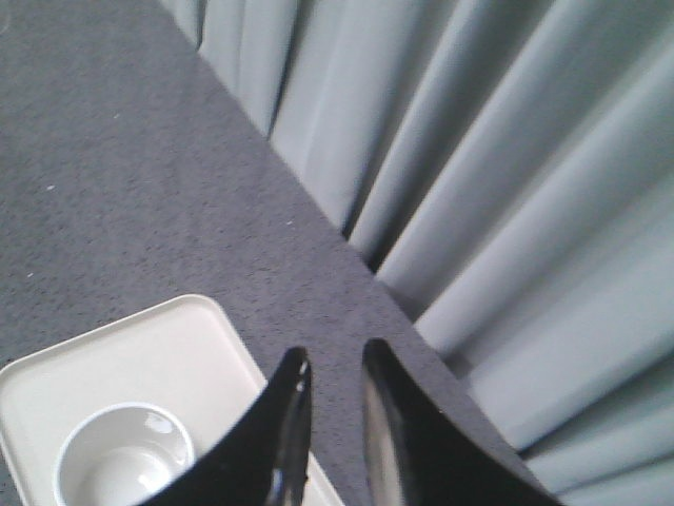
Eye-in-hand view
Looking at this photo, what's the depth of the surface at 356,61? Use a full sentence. Seen from the camera, the surface at 356,61 lies at a depth of 0.578 m.
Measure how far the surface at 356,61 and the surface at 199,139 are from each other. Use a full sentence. Measured point to point, the surface at 356,61 and the surface at 199,139 are 0.269 m apart.
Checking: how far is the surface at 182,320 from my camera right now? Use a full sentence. The image puts the surface at 182,320 at a depth of 0.546 m.
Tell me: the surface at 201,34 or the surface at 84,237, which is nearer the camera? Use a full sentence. Out of the surface at 201,34 and the surface at 84,237, closest to the camera is the surface at 84,237.
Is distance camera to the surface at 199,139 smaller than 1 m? yes
